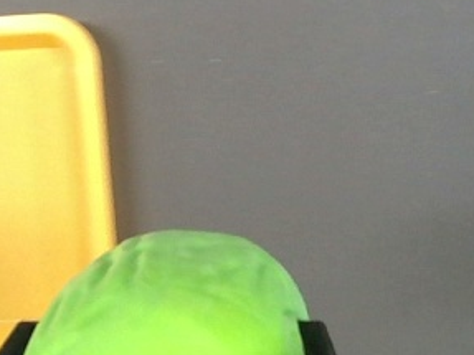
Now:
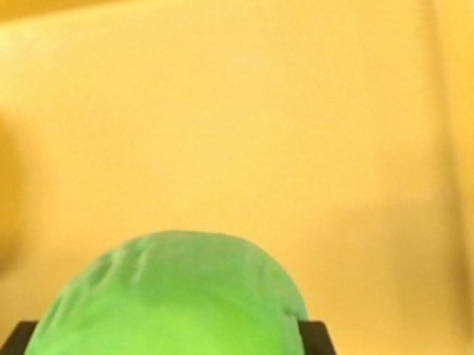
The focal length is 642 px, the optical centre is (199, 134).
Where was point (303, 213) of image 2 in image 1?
out of view
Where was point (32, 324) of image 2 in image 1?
on the gripper
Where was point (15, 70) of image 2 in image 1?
out of view
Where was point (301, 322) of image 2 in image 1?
on the gripper
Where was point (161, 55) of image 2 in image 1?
out of view
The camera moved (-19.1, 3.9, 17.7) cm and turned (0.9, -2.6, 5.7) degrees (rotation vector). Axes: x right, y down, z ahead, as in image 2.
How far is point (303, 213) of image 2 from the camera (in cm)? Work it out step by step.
Same point in image 1: out of view, so can't triangulate
Estimated depth: about 32.6 cm
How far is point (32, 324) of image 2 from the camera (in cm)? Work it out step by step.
Same point in image 1: it moves with the camera, so can't triangulate
Estimated depth: about 15.2 cm
